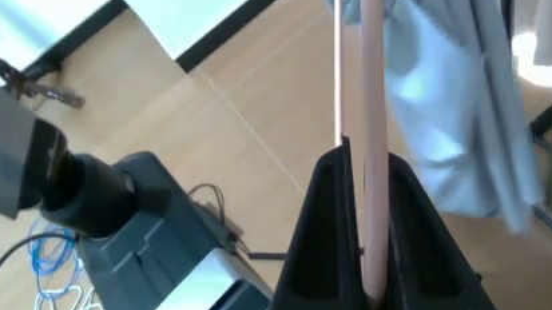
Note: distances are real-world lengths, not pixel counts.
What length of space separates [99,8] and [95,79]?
459 millimetres

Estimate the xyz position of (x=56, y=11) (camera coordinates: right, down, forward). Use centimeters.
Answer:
(-114.4, -75.5, 247.7)

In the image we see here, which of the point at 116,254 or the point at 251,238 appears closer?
the point at 116,254

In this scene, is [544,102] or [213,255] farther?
[544,102]

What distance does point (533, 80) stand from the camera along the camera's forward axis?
44.78 inches

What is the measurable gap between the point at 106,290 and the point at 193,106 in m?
1.455

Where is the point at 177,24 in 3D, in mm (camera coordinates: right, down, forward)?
(-425, -570, 2005)

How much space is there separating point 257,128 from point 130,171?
1.088 metres

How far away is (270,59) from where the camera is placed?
5.825 feet

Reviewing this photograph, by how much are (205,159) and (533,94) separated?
45.45 inches

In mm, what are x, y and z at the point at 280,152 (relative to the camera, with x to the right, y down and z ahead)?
(20, -6, 1543)

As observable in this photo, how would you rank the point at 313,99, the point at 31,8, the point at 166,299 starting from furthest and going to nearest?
the point at 31,8 → the point at 313,99 → the point at 166,299

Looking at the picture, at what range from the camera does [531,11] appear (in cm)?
106.1

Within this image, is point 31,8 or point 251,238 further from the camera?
point 31,8

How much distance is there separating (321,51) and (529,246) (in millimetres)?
1011

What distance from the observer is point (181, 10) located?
6.468ft

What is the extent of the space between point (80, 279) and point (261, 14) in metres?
1.272

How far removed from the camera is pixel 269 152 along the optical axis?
1571 mm

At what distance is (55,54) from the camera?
101.02 inches

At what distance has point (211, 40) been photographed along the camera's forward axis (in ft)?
6.649

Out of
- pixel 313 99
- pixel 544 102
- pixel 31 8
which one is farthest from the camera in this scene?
pixel 31 8

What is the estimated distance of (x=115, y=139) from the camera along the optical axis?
2040 millimetres

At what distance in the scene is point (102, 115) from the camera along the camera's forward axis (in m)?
2.179
